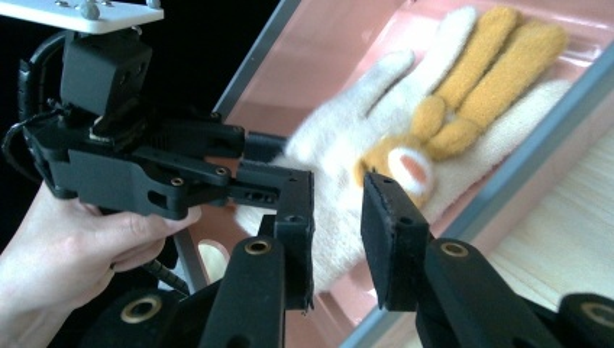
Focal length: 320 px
Can you see the cream-and-orange glove? (yes/no) -> yes
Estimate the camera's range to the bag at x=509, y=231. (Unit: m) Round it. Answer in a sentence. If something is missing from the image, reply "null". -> null
